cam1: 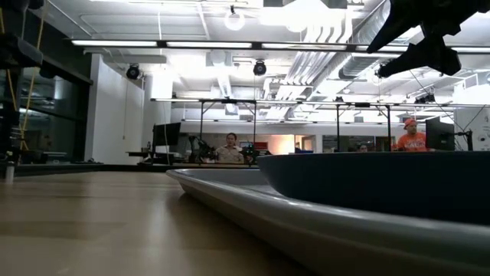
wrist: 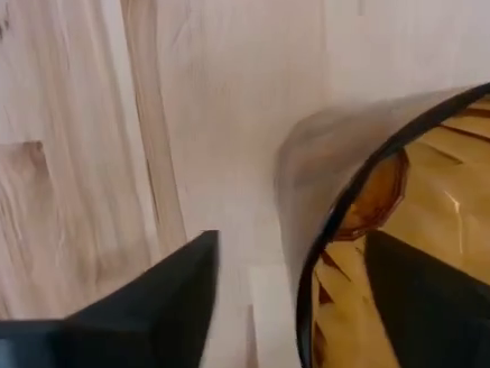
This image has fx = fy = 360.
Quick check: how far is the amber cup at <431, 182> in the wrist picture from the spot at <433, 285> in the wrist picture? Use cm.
That's roughly 6.9 cm.
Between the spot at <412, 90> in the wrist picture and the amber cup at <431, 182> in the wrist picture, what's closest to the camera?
The amber cup at <431, 182> in the wrist picture, it seems.
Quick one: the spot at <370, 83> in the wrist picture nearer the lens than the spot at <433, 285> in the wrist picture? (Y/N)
N
